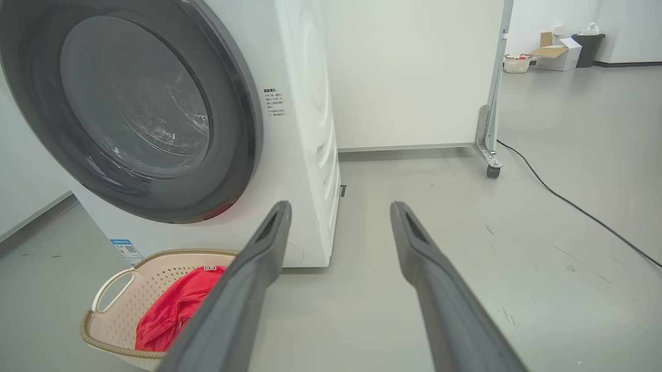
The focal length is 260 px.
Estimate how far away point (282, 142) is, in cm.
44.0
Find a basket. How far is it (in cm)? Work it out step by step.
Pixel: (109, 323)
Opposite edges: (110, 353), (184, 249)
Size in pixels = sqrt((184 - 110)^2 + (353 - 249)^2) = 128 px
Actual size: about 22.2 cm
Depth = focal length * actual size / size in pixels = 260 * 22.2 / 128 = 45.1 cm
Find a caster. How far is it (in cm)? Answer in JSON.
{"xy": [493, 171], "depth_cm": 88.9}
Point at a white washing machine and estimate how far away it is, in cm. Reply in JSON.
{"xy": [171, 89], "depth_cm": 45.1}
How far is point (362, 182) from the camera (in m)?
0.982
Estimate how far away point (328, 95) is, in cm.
76.0
